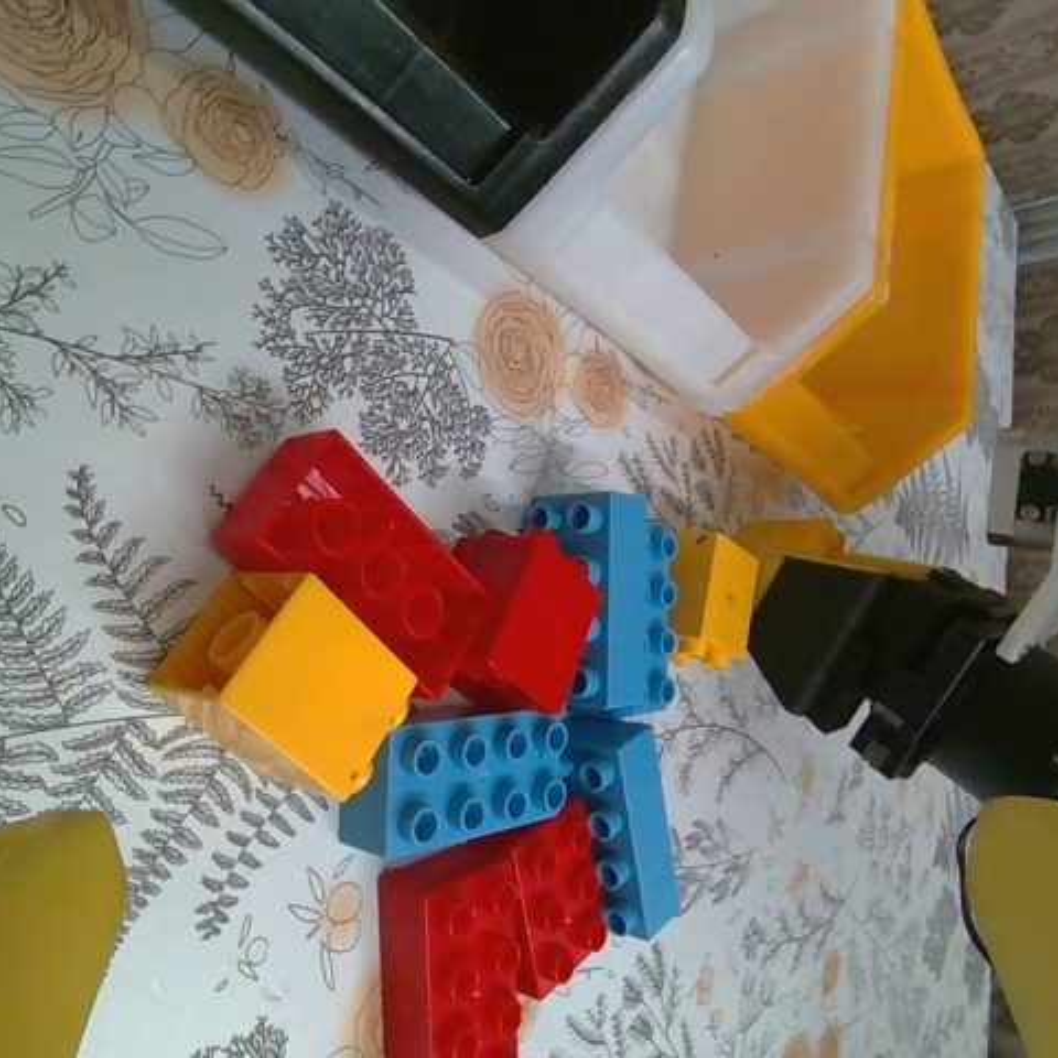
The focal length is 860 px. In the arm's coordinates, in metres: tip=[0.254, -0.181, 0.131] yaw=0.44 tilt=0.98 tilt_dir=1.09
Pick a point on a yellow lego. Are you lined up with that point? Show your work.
Yellow lego: pixel (278, 671)
Going straight down, the gripper lands at: (90, 735)
Error right in the image ≈ 0.023 m
Error up in the image ≈ 0.013 m
Image right, in the arm's axes = (cos(yaw), sin(yaw)) = (cos(0.44), sin(0.44)) = (0.905, 0.426)
Image up, in the arm's axes = (-sin(yaw), cos(yaw)) = (-0.426, 0.905)
Move = error right × image right + error up × image up = 0.023 × (0.905, 0.426) + 0.013 × (-0.426, 0.905) = (0.015, 0.022) m
New position = tip + move = (0.254, -0.181) + (0.015, 0.022) = (0.269, -0.159) m
Distance to move = √(0.015² + 0.022²) = 0.027 m
Lined up (within 0.02 m)? 0.027 ≥ 0.02, so no
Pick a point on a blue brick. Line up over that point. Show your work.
Blue brick: pixel (459, 781)
Going straight down, the gripper lands at: (90, 735)
Error right in the image ≈ 0.084 m
Error up in the image ≈ -0.021 m
Image right, in the arm's axes = (cos(yaw), sin(yaw)) = (cos(0.44), sin(0.44)) = (0.905, 0.426)
Image up, in the arm's axes = (-sin(yaw), cos(yaw)) = (-0.426, 0.905)
Move = error right × image right + error up × image up = 0.084 × (0.905, 0.426) + (-0.021) × (-0.426, 0.905) = (0.085, 0.017) m
New position = tip + move = (0.254, -0.181) + (0.085, 0.017) = (0.339, -0.164) m
Distance to move = √(0.085² + 0.017²) = 0.087 m
Lined up already (within 0.02 m)? 0.087 ≥ 0.02, so no
